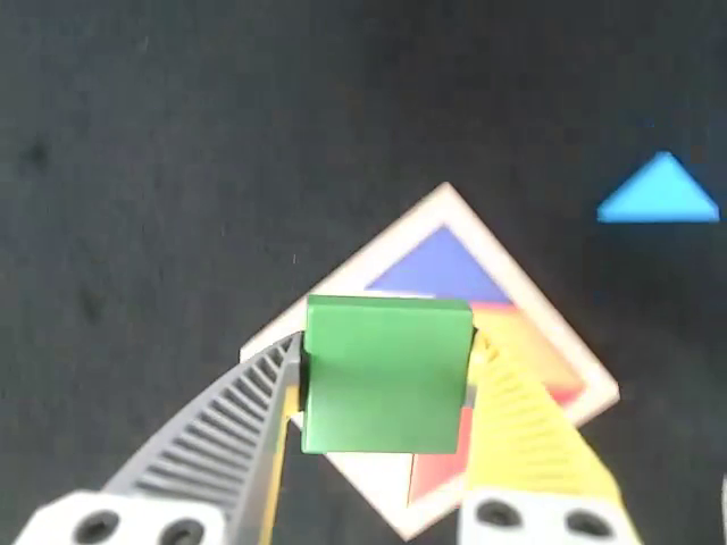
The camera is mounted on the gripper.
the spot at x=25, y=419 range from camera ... 25.2 cm.
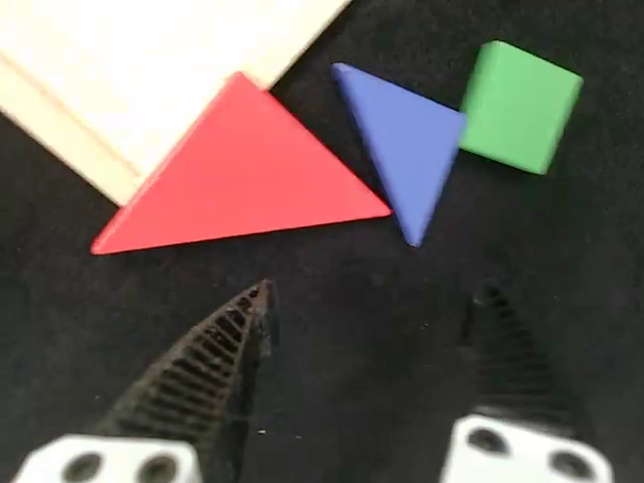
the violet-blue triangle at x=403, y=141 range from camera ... 15.5 cm.
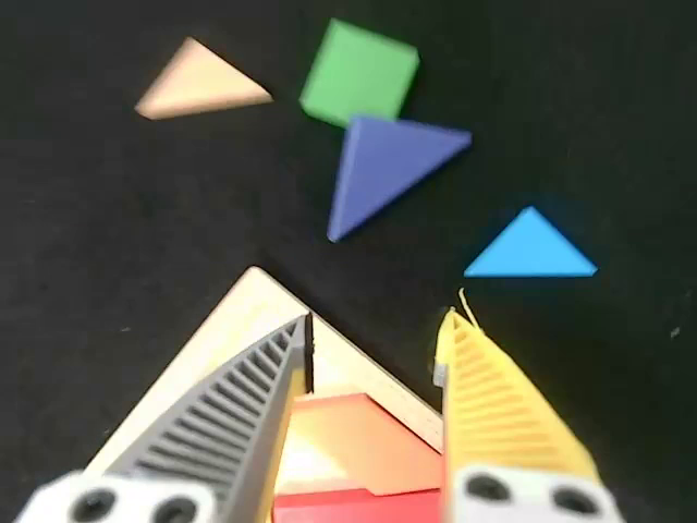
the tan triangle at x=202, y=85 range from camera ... 18.3 cm.
